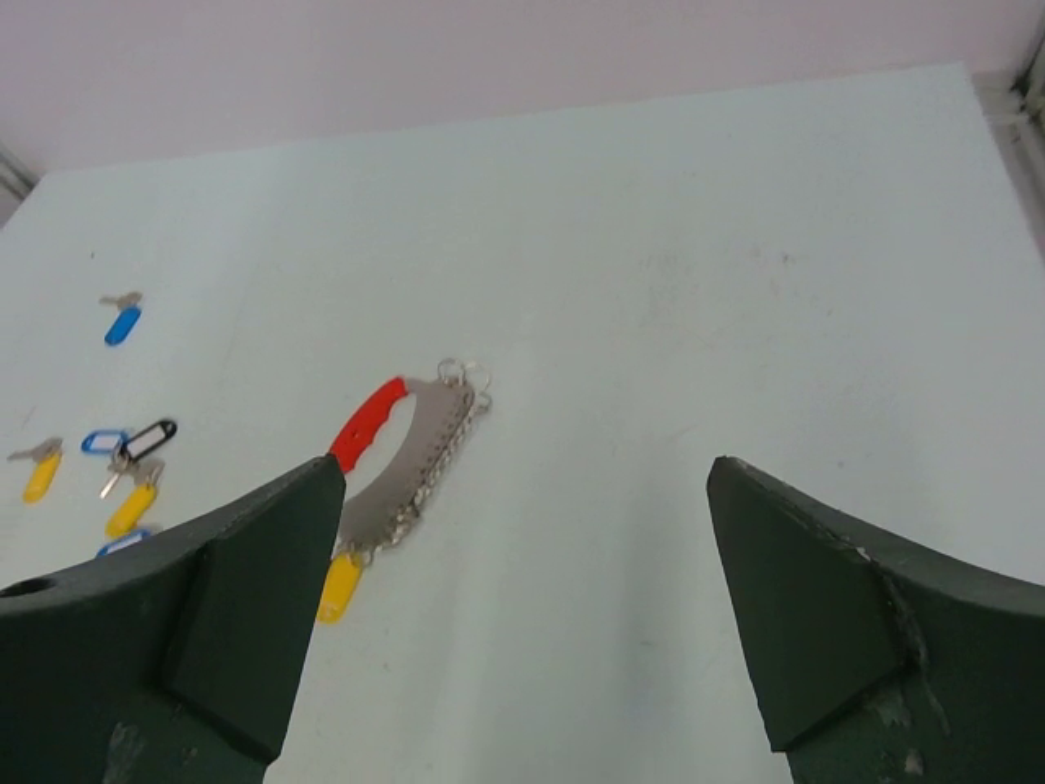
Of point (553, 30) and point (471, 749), point (471, 749) is lower.
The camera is 395 mm above the work surface.
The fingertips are 263 mm off the work surface.
